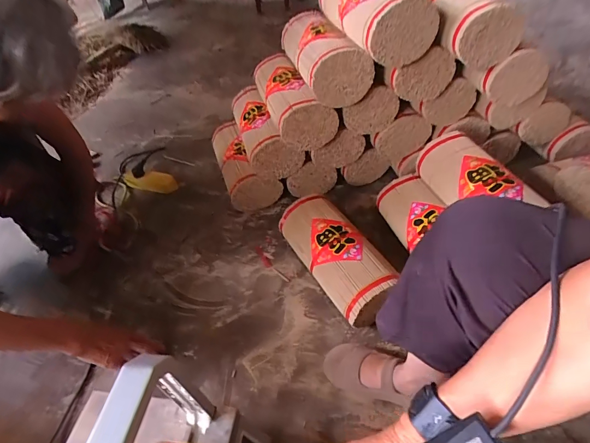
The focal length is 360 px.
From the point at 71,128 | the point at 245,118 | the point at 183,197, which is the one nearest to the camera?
the point at 71,128

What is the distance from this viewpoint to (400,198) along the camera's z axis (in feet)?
2.884

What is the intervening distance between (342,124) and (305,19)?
33.0 centimetres

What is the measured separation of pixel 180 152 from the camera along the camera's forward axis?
129.4 centimetres

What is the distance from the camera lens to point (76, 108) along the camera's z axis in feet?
5.516

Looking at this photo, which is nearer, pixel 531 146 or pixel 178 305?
pixel 178 305

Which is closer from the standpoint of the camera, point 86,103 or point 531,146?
point 531,146

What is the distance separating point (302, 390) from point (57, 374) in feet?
1.622

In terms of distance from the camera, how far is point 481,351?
1.020 feet

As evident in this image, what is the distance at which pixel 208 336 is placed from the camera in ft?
2.490

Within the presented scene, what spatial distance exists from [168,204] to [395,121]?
0.703 meters

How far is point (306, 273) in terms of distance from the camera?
33.57 inches

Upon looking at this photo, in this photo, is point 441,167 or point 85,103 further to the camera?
point 85,103

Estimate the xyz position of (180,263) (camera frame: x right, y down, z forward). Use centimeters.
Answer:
(-28.8, 10.6, 90.3)

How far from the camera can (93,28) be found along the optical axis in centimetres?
235.3

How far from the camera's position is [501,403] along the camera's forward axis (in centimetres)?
28.5

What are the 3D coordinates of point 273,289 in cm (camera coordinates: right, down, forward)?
(-5.0, 15.7, 83.2)

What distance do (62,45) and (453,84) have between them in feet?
2.593

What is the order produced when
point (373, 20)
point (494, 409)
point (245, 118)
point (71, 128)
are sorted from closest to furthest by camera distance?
point (494, 409), point (373, 20), point (71, 128), point (245, 118)

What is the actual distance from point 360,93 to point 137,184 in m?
0.759

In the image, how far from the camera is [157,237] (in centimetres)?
101.5

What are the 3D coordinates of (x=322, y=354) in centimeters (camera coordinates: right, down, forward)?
(5.5, 26.2, 71.5)

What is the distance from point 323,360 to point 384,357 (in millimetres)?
121
